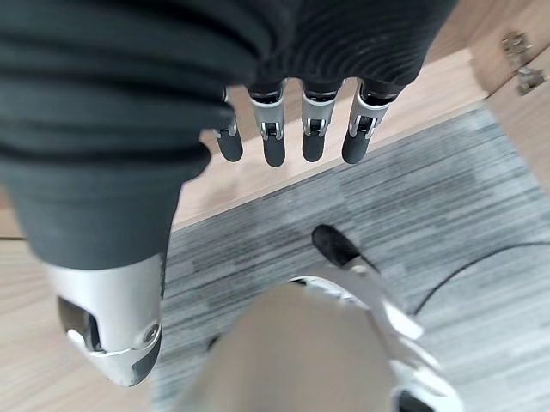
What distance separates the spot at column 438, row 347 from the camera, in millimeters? Measured from the camera, the spot at column 438, row 347 is 594 millimeters away.
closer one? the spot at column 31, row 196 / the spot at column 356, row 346 Between the spot at column 31, row 196 and the spot at column 356, row 346, the one closer to the camera is the spot at column 31, row 196.
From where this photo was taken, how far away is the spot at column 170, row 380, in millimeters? The spot at column 170, row 380 is at a depth of 671 millimeters.
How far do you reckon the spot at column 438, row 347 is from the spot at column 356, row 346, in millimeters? From the spot at column 438, row 347 to the spot at column 356, row 346 it is 554 millimeters.
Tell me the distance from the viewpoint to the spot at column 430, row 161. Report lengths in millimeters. The spot at column 430, row 161 has a depth from the camera of 615 millimeters.
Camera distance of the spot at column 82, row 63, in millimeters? As far as I can tell, the spot at column 82, row 63 is 40 millimeters from the camera.
